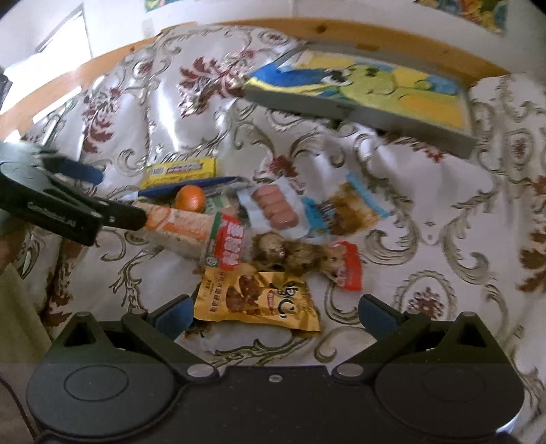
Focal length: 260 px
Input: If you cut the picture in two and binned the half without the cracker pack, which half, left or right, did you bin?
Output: Right
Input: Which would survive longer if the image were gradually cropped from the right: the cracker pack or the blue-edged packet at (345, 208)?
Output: The cracker pack
